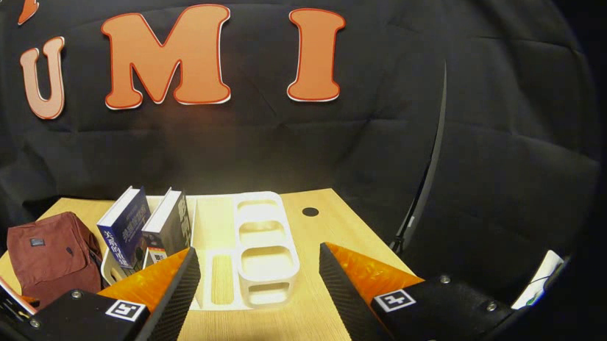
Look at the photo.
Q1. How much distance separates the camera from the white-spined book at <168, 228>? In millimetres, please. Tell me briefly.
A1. About 335 mm.

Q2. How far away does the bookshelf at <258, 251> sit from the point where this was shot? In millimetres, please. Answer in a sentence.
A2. The depth is 401 mm.

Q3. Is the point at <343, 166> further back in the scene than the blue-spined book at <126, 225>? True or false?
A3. true

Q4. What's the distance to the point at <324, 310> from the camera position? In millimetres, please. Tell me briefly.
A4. 412 mm, roughly.

